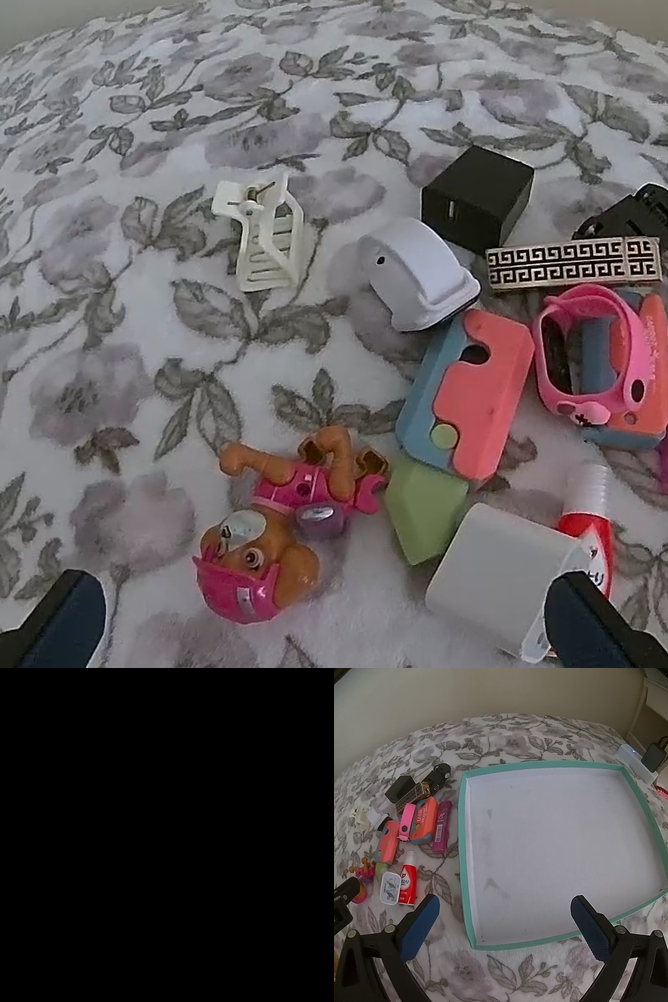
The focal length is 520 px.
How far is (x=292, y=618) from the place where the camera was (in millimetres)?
173

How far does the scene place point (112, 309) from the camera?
26.5cm

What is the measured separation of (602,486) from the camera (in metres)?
0.170

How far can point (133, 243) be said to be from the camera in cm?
28.9

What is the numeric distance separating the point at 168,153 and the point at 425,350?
0.214m

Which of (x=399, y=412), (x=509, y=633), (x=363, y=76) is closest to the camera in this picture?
(x=509, y=633)

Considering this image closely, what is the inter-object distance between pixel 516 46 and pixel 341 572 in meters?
0.400

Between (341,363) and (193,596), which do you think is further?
(341,363)

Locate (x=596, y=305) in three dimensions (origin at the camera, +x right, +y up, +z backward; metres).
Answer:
(0.106, 0.015, -0.195)

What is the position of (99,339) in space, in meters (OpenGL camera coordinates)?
(-0.122, 0.000, -0.256)

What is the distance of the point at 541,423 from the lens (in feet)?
0.660

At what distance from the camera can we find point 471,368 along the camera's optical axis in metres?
0.197

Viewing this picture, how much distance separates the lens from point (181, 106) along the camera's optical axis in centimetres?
37.0

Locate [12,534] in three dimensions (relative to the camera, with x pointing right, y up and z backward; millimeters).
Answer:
(-157, -91, -205)

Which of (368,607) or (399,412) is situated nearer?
(368,607)

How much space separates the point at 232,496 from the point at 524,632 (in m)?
0.125

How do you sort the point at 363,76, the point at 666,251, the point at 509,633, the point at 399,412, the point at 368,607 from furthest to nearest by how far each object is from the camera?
the point at 363,76, the point at 666,251, the point at 399,412, the point at 368,607, the point at 509,633

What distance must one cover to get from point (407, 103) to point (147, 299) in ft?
0.647

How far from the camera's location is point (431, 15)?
40.2cm

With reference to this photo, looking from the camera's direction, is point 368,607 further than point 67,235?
No

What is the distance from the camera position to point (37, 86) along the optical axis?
474 millimetres

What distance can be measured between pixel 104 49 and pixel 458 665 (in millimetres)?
626

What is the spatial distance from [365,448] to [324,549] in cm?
4.2
